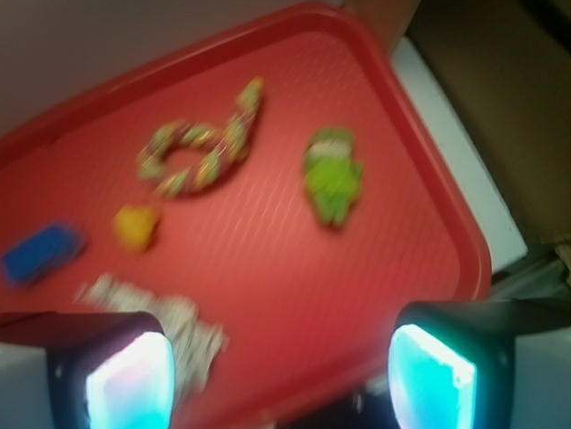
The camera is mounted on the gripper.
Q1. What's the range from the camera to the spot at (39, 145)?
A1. 0.244 m

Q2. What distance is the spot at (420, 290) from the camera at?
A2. 0.230 m

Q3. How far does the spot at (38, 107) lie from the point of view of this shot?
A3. 0.237 m

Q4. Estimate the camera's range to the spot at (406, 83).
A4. 0.266 m

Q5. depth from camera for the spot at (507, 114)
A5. 0.219 m

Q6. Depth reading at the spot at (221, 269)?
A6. 0.230 m

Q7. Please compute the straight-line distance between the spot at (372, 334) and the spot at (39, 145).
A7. 0.323 m

